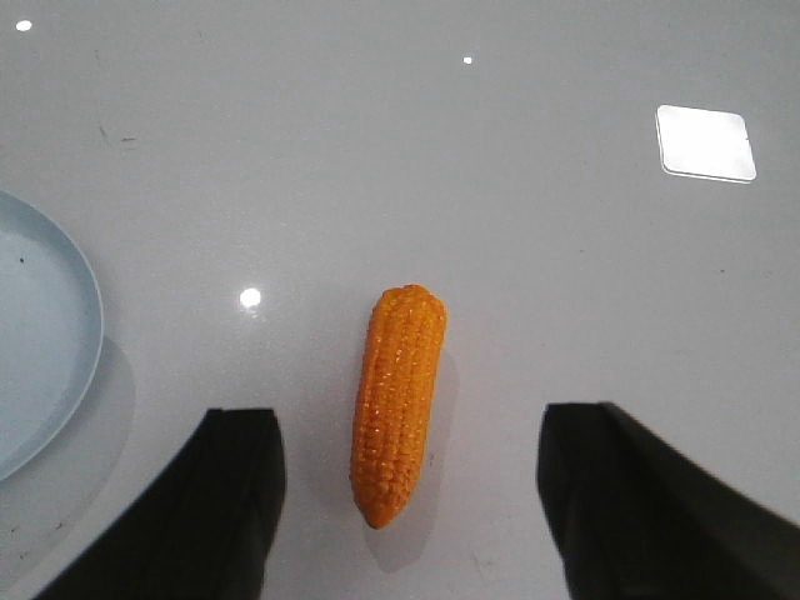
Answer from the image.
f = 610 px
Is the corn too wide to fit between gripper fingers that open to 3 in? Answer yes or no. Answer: no
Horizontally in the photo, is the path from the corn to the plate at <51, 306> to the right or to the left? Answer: left
